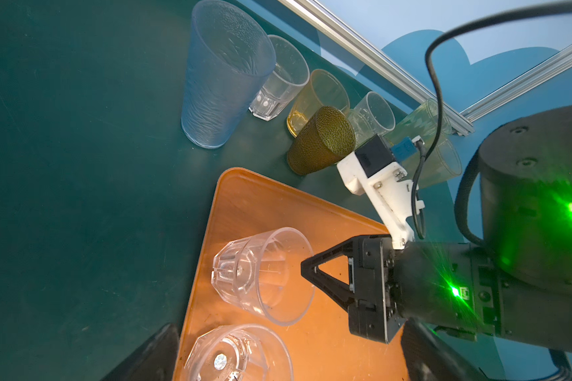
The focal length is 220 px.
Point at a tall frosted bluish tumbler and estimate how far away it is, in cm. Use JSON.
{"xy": [232, 54], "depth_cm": 26.3}
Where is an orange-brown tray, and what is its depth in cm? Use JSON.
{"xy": [257, 205], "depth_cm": 32.0}
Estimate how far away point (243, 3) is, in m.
0.461
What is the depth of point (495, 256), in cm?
12.4
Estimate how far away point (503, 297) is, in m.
0.123
